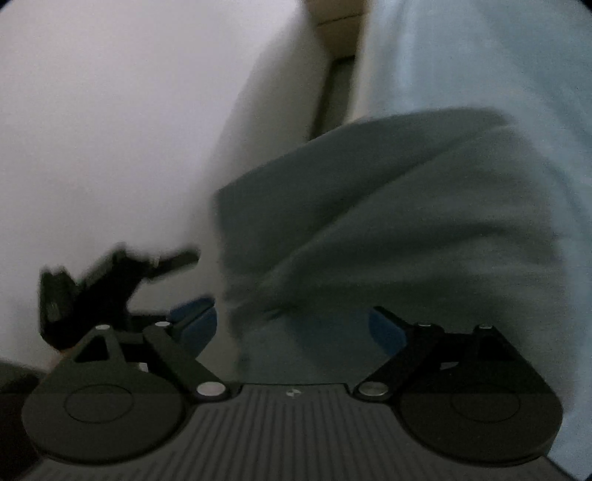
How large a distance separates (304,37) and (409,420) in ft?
5.061

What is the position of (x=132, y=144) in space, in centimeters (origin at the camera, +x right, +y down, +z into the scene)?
(-39.6, -24.9, 56.9)

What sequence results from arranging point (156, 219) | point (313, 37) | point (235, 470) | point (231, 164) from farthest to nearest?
point (313, 37) > point (231, 164) > point (156, 219) > point (235, 470)

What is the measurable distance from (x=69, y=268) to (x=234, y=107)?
2.361 ft

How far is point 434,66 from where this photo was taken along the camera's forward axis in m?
0.332

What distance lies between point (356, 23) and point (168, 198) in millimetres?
1132

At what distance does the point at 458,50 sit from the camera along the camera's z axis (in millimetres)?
317

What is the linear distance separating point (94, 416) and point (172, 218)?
2.424ft

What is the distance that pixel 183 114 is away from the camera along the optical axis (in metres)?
0.687

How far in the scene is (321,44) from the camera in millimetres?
1140

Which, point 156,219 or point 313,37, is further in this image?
point 313,37

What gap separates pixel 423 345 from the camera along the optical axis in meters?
0.075

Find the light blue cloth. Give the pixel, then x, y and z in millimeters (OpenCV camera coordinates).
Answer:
(462, 55), at (285, -314, 310)

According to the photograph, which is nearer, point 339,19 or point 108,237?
point 108,237

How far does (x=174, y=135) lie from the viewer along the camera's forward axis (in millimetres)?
675

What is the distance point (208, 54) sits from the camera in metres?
0.712

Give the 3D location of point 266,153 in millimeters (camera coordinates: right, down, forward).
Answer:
(-97, -358, 1036)

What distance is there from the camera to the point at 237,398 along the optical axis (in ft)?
0.178
